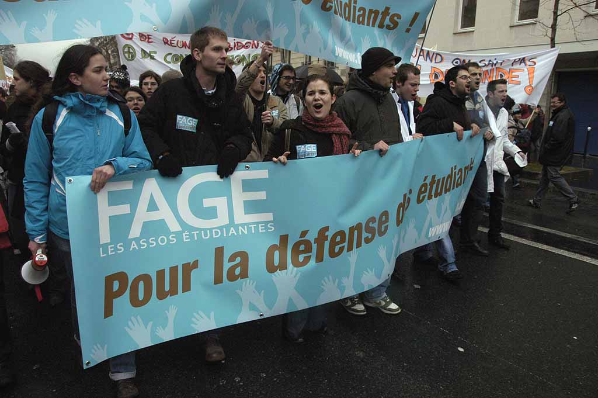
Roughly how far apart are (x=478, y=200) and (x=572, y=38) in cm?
1311

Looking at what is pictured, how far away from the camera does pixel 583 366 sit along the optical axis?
299 centimetres

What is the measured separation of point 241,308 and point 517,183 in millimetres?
8317

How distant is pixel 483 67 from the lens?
853cm

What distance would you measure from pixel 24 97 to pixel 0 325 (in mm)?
2151

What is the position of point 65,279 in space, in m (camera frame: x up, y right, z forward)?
(-0.58, -1.68, 3.42)

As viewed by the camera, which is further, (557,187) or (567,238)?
(557,187)

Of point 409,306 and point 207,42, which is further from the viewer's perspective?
point 409,306

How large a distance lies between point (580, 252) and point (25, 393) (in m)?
5.37

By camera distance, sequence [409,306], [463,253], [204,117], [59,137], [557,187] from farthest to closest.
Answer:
1. [557,187]
2. [463,253]
3. [409,306]
4. [204,117]
5. [59,137]

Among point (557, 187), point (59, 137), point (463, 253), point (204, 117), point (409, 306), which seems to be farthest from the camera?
point (557, 187)

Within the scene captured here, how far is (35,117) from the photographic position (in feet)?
8.02

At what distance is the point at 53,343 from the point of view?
10.6ft

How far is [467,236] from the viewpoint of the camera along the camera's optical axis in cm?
518

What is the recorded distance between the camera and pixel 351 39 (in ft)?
12.4

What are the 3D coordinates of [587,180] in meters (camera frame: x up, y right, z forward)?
(0.40, 6.32, 10.44)

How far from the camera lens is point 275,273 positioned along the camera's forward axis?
2.89 m

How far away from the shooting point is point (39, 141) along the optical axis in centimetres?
242

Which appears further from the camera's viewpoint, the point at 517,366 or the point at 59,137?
the point at 517,366

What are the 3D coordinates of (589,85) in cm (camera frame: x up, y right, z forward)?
(385, 987, 1617)

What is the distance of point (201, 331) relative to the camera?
2.68 m

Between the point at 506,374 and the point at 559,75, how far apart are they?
17.1 metres

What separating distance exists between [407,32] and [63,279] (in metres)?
3.37
